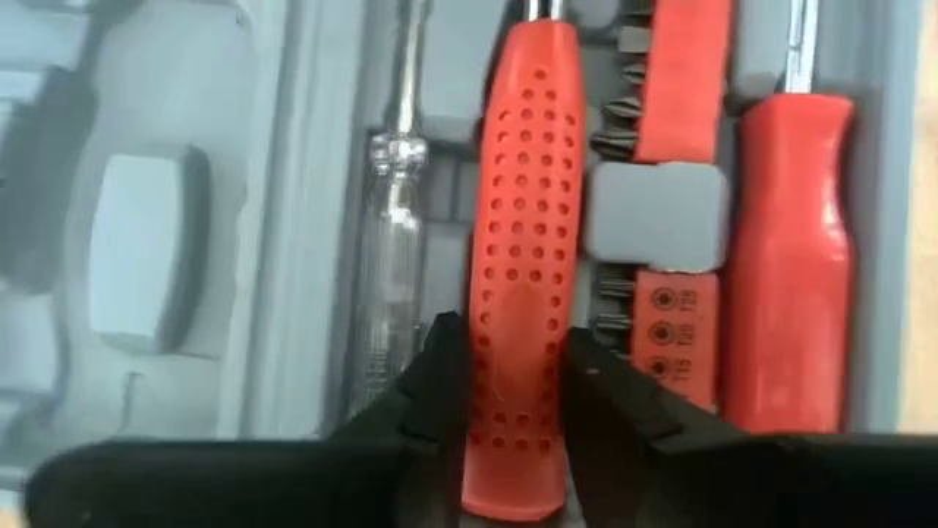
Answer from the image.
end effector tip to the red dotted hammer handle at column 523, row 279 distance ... 1.9 cm.
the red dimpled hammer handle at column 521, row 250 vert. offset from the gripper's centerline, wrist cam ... Up by 2.4 cm.
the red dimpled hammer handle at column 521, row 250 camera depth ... 10.3 cm.
